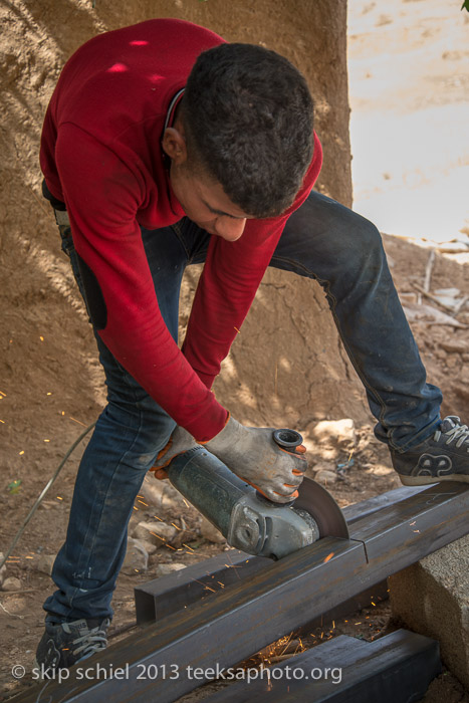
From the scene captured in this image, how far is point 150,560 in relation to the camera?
9.70ft

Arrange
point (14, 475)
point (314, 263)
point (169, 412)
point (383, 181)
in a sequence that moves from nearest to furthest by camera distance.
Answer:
point (169, 412) → point (314, 263) → point (14, 475) → point (383, 181)

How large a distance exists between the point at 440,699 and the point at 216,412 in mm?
1187

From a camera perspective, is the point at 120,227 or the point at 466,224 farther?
the point at 466,224

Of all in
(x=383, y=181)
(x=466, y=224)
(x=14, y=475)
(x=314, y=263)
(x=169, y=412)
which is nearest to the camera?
(x=169, y=412)

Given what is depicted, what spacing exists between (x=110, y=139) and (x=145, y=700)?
124 cm

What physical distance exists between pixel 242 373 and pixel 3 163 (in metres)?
1.65

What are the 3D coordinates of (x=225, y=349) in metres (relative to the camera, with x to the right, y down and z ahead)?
(-0.03, 0.00, 2.10)

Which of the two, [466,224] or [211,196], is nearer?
[211,196]

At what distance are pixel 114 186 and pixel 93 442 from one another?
83cm

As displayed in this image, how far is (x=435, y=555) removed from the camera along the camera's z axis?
86.3 inches

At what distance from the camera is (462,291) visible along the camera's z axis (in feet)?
18.1

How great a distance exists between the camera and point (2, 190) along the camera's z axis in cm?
318

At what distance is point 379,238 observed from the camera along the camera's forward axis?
2.06m

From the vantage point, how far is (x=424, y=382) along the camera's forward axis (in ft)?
7.11

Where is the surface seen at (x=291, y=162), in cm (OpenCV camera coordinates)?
(12, -38, 136)

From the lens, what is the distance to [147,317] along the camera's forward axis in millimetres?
1626

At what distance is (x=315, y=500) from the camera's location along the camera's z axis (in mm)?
2033

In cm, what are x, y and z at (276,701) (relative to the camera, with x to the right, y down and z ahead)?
(12, 97, 186)

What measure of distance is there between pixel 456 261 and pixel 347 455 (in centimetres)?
280

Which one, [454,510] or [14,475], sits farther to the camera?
[14,475]

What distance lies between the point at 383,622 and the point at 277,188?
5.97ft

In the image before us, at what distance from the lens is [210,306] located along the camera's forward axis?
2.01 metres
